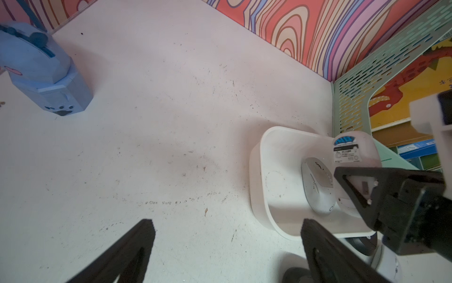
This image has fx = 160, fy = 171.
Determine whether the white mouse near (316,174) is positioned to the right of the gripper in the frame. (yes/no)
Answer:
Yes.
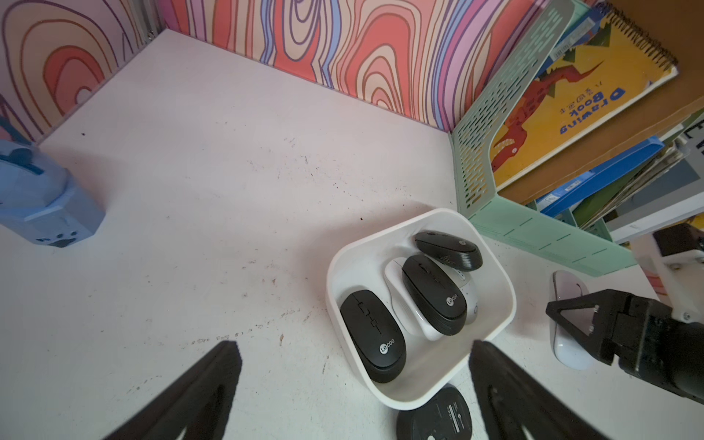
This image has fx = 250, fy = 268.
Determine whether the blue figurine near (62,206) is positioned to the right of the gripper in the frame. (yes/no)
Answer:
No.
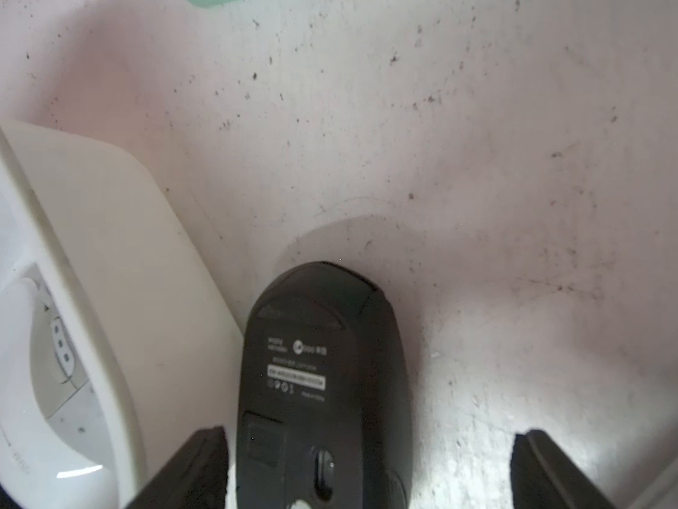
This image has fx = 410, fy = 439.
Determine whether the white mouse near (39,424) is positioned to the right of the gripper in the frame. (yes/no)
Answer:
No.
